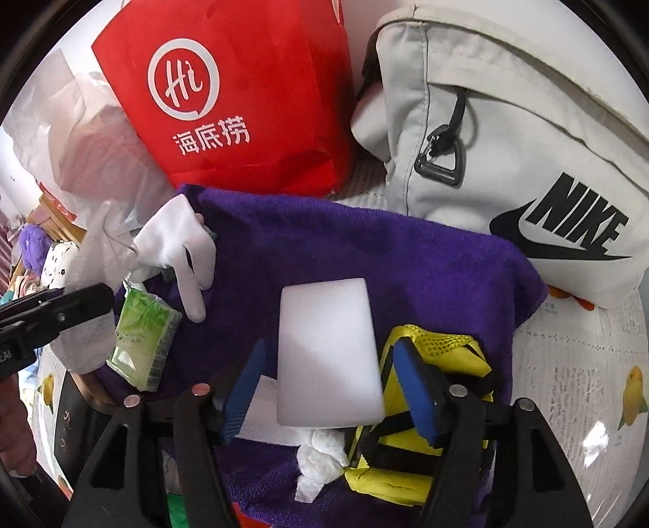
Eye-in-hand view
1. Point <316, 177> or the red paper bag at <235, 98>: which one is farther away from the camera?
point <316, 177>
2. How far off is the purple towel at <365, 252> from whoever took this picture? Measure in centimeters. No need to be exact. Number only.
19
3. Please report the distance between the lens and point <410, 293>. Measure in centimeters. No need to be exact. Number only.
17
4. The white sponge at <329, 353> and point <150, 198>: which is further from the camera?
point <150, 198>
